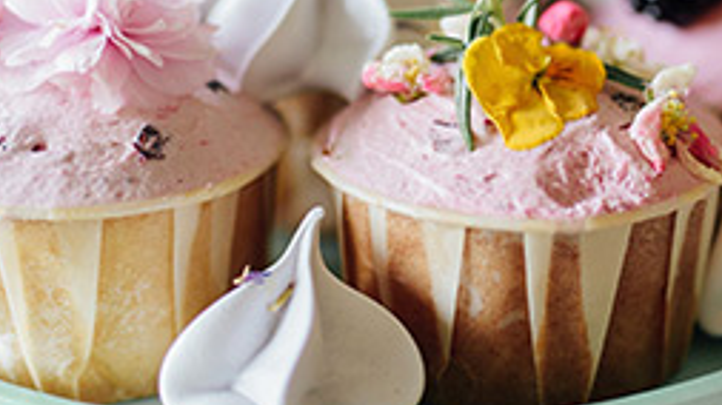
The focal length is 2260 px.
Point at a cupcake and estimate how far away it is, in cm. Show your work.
Location: (526, 212)
Endpoints: (400, 47), (657, 383)
Size in pixels = √((657 − 400)² + (383 − 47)²) = 423 px
Physical size ≈ 7.3 cm
Depth = focal length × physical size ÷ size in pixels = 2260 × 7.3 ÷ 423 = 39.0 cm
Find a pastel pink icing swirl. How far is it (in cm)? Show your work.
Location: (497, 169)
Endpoints: (318, 149), (712, 186)
Size in pixels = √((712 − 318)² + (186 − 149)²) = 396 px
Physical size ≈ 6.8 cm
Depth = focal length × physical size ÷ size in pixels = 2260 × 6.8 ÷ 396 = 38.8 cm
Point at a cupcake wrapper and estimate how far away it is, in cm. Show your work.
Location: (535, 300)
Endpoints: (346, 278), (694, 309)
Size in pixels = √((694 − 346)² + (309 − 278)²) = 349 px
Physical size ≈ 6.1 cm
Depth = focal length × physical size ÷ size in pixels = 2260 × 6.1 ÷ 349 = 39.5 cm
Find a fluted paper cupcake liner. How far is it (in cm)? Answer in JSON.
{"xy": [75, 283], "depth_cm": 38.9}
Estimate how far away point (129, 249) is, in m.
0.39
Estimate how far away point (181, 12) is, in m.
0.39
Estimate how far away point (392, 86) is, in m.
0.40
